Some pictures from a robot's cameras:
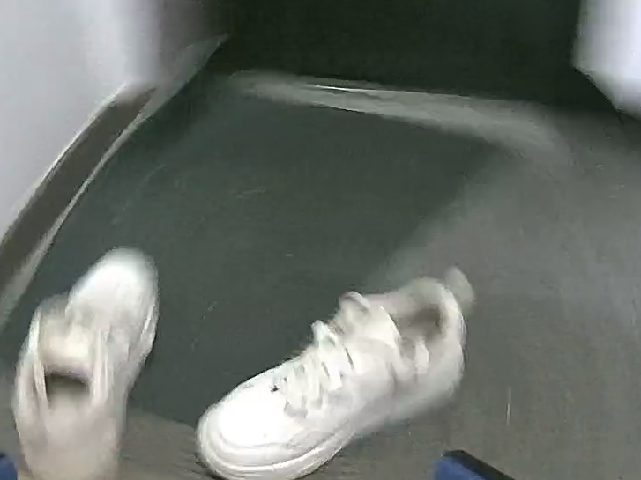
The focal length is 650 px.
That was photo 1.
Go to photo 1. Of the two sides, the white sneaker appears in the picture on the left.
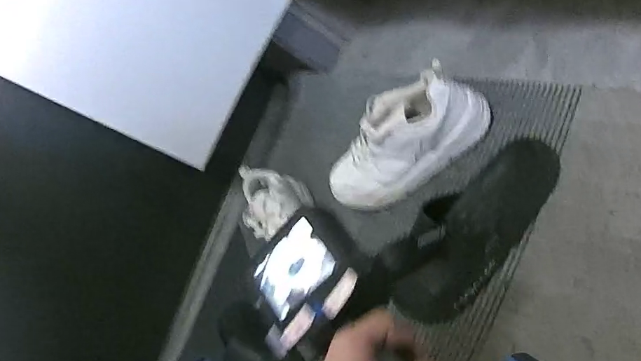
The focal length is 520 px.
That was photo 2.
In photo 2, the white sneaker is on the right.
